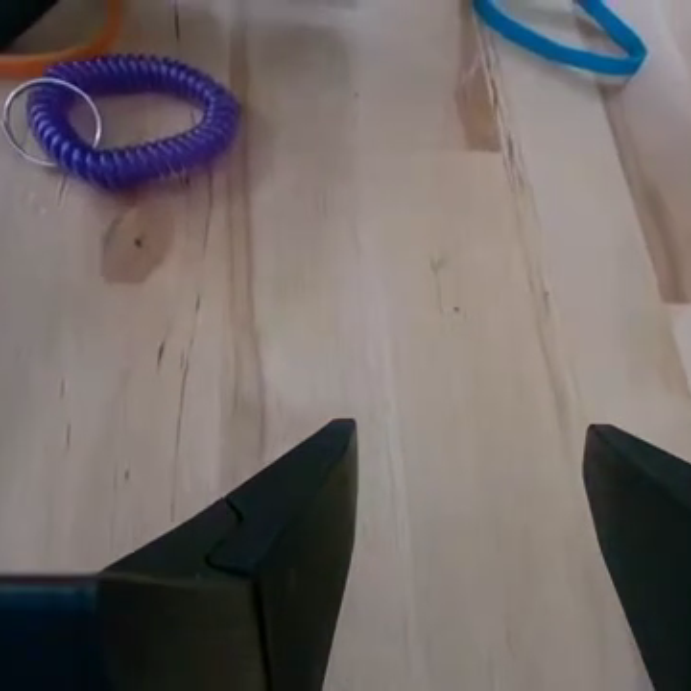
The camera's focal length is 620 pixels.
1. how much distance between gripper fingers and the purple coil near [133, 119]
The fingertips are 14.5 cm from the purple coil near [133, 119].
